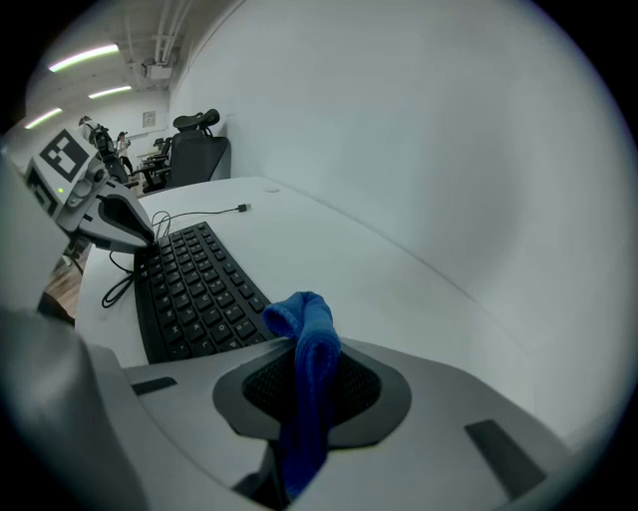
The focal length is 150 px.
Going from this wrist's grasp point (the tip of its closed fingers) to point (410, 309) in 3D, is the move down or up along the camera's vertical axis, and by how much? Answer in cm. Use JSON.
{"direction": "down", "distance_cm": 2.4}

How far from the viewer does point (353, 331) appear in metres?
0.17

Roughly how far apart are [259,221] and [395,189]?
0.32 metres

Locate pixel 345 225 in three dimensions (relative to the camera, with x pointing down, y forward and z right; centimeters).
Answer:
(-8.8, 36.8, 7.0)

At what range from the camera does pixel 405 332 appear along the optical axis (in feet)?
0.57

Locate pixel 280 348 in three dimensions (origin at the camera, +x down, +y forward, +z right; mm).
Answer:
(57, 87, -24)

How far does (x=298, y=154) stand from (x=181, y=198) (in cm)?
39.3

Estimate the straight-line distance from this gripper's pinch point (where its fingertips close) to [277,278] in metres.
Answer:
0.11

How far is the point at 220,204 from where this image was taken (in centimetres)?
33.7

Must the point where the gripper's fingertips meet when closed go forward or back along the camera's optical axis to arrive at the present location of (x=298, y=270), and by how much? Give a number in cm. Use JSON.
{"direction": "forward", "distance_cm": 11.3}

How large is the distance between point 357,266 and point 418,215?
207mm

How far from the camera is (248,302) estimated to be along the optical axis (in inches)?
5.54

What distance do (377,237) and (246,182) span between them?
20.10 inches

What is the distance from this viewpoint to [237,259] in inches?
8.23

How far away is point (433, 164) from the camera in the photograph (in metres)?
0.24

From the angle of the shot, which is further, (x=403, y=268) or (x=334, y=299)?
(x=403, y=268)

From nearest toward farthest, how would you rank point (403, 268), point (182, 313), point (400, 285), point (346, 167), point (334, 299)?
point (182, 313), point (334, 299), point (400, 285), point (403, 268), point (346, 167)

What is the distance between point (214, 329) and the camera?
0.11m

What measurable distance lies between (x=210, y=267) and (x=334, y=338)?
0.529ft

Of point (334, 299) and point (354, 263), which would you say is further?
point (354, 263)

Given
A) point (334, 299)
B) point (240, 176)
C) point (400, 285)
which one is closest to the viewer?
point (334, 299)

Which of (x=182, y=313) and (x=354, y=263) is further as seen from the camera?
(x=354, y=263)

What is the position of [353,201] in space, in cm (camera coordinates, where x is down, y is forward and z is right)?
(-16.5, 39.9, 10.0)

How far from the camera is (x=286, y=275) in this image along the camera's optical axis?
0.682 feet

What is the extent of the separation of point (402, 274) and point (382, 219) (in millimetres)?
168

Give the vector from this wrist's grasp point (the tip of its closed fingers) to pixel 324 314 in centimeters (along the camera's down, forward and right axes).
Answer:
(-1.1, 0.5, 1.2)

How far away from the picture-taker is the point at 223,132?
27.23 inches
